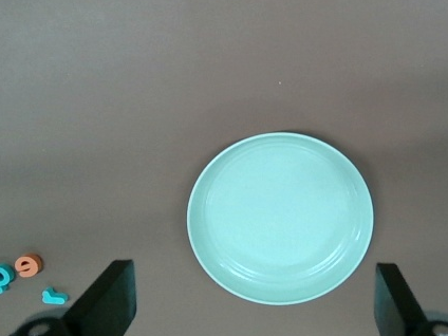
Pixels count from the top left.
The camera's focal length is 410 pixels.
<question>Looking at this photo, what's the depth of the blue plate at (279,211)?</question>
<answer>approximately 45.4 centimeters</answer>
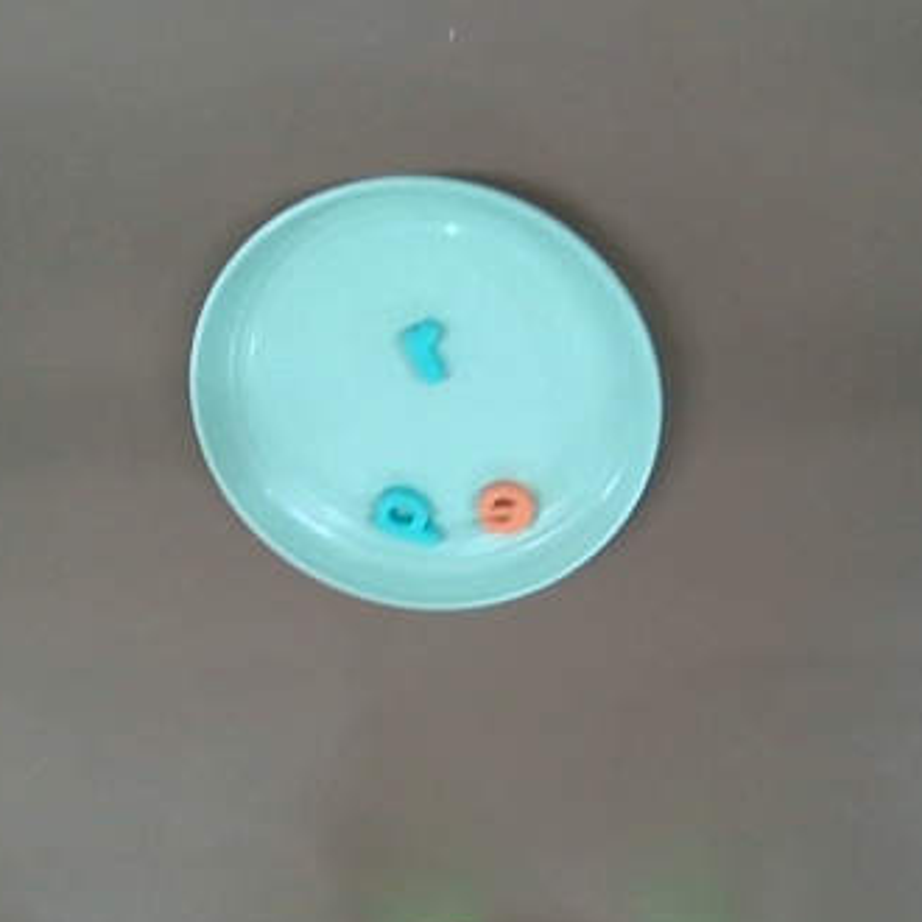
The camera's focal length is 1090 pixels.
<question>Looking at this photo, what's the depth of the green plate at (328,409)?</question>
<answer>approximately 48.1 centimeters</answer>
